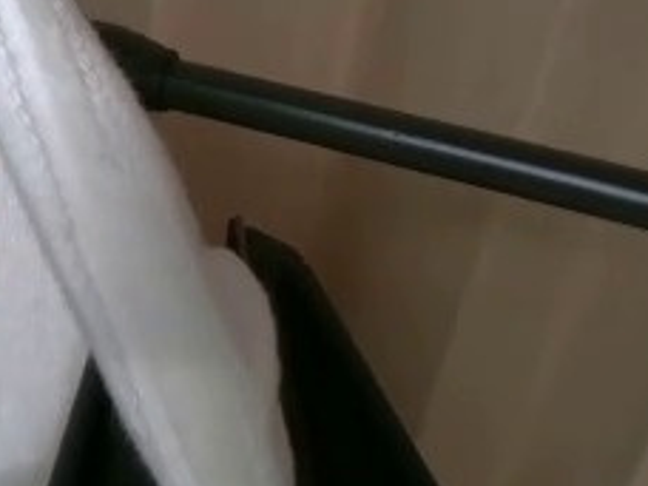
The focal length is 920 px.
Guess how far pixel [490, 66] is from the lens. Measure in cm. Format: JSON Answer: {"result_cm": 58.4}
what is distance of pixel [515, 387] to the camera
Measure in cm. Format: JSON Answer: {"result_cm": 69.3}
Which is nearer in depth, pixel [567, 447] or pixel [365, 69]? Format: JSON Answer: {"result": "pixel [365, 69]"}
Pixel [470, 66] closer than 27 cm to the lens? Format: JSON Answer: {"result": false}
